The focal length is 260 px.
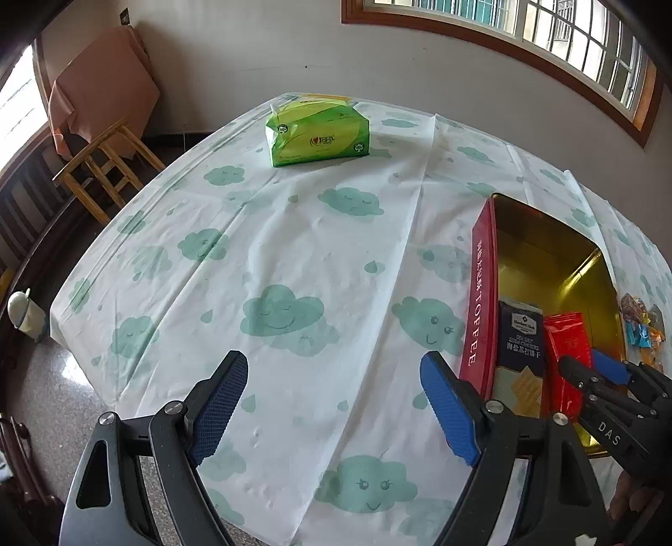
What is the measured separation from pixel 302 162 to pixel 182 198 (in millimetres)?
172

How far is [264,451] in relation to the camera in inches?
5.80

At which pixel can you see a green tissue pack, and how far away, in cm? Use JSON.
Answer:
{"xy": [317, 130], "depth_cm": 29.1}

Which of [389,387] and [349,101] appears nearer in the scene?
[389,387]

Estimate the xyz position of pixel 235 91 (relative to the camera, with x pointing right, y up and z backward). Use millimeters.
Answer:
(-601, 1178, -1163)

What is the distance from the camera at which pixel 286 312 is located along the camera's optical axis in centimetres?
20.6

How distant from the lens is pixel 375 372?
17.9cm

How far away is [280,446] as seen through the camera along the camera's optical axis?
150 millimetres

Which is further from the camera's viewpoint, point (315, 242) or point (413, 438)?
point (315, 242)

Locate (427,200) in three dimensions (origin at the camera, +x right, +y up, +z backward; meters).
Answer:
(0.109, 0.099, -0.278)

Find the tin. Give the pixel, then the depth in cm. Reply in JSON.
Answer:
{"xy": [483, 294], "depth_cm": 17.5}

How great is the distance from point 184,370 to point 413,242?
23.7 cm

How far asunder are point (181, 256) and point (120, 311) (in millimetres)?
93

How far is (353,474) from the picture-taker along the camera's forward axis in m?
0.139

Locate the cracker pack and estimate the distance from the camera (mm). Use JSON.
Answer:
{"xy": [521, 340], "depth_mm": 166}

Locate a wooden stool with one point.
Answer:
(105, 168)

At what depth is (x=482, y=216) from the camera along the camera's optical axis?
0.225m

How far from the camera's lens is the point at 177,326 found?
19.8 centimetres

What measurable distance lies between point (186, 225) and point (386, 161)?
272 millimetres

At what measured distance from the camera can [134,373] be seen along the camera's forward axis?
6.72 inches

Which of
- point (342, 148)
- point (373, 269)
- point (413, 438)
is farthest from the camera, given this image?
point (342, 148)
